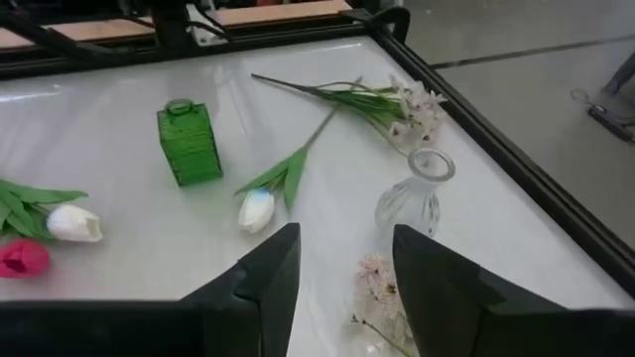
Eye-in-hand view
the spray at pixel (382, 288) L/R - Right
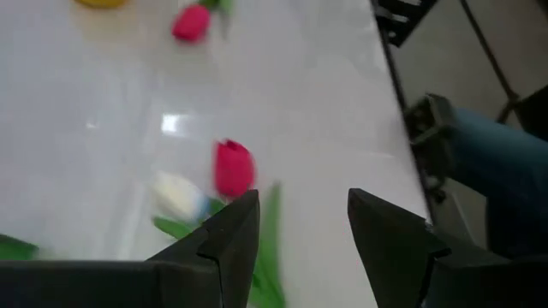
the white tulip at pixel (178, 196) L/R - Left
